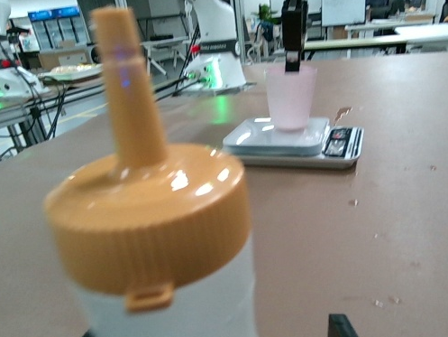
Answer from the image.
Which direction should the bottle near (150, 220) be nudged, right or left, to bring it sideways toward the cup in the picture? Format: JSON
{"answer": "right"}
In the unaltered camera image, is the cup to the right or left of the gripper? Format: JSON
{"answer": "right"}
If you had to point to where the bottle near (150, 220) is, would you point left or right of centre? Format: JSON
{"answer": "left"}
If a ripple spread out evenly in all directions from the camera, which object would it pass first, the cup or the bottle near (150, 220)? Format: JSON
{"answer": "the bottle"}
